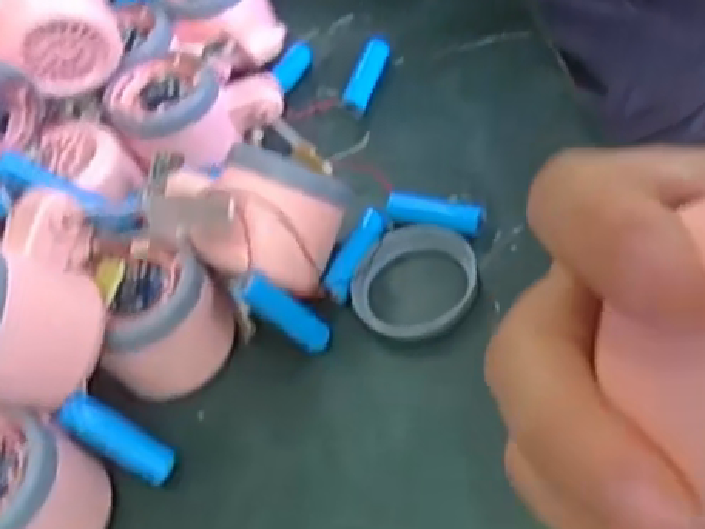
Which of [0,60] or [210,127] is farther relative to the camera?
[210,127]

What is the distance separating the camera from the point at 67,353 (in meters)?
0.384

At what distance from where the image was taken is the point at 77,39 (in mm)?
471

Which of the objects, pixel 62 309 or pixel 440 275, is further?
pixel 440 275

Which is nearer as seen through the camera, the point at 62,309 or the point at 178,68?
the point at 62,309

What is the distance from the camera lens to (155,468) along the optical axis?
0.400 m

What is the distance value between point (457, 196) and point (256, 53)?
6.23 inches

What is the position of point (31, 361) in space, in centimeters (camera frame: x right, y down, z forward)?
(-12.1, 3.8, 37.9)

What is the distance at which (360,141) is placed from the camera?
49.9 centimetres

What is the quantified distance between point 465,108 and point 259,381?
0.604 ft

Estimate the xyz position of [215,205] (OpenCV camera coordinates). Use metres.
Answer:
(-0.053, -0.024, 0.385)

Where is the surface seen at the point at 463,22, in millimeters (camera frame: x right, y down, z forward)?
(69, -148, 549)

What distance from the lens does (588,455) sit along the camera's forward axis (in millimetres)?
127

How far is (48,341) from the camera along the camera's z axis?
14.97 inches

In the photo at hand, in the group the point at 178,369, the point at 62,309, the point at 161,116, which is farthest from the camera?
the point at 161,116

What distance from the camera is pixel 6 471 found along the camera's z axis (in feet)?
1.200

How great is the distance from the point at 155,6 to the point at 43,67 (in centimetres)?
7.8

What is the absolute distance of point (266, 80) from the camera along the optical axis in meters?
0.495

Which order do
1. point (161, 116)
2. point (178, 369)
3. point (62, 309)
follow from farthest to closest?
point (161, 116) > point (178, 369) > point (62, 309)

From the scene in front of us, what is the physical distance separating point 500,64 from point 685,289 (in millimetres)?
416

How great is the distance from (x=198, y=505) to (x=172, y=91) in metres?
0.214

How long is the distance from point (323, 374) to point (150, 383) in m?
0.074

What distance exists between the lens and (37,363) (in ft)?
1.247
